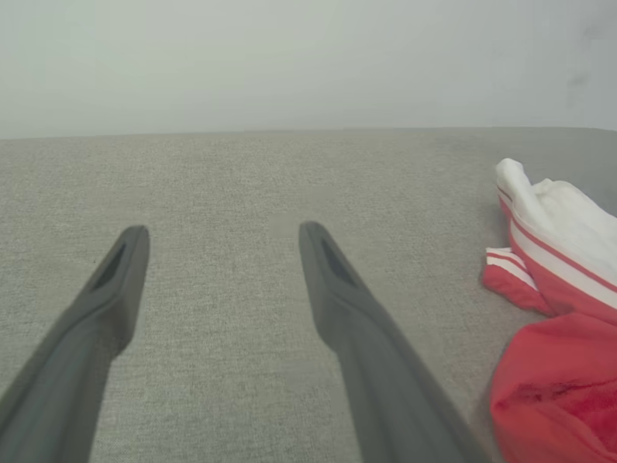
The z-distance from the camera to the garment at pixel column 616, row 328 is 24.1 centimetres.
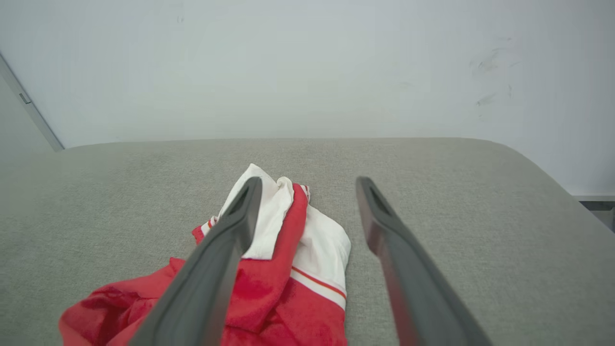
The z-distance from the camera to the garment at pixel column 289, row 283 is 21.2 centimetres.
